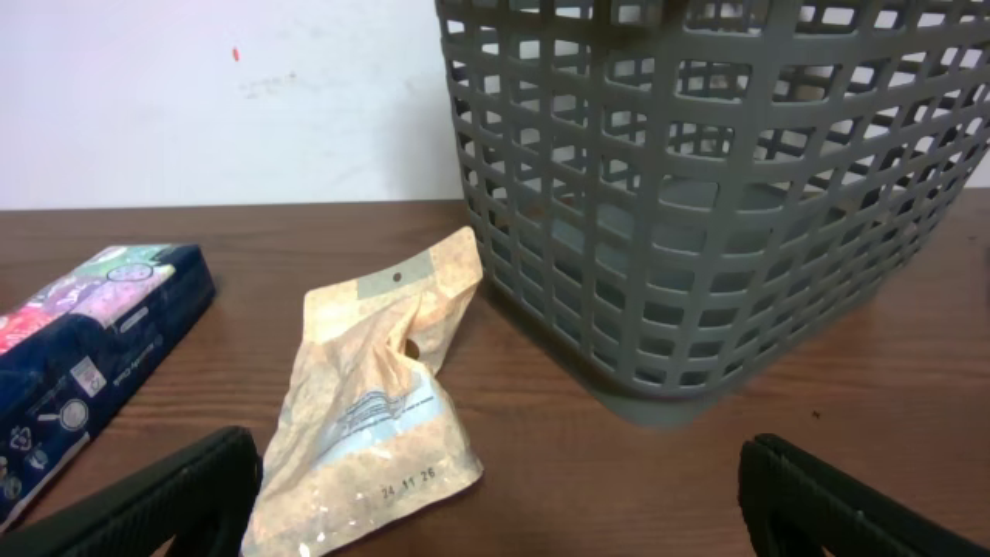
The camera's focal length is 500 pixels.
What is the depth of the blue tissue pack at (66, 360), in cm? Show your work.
Physical size ≈ 8.5 cm
Endpoints: (11, 313), (120, 407)
Apparent size = √((120 - 11)² + (407 - 313)²) = 144 px
Distance = focal length × physical size / apparent size = 500 × 8.5 / 144 = 29.5 cm
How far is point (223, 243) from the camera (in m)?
0.519
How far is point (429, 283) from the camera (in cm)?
36.8
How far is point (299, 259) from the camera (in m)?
0.492
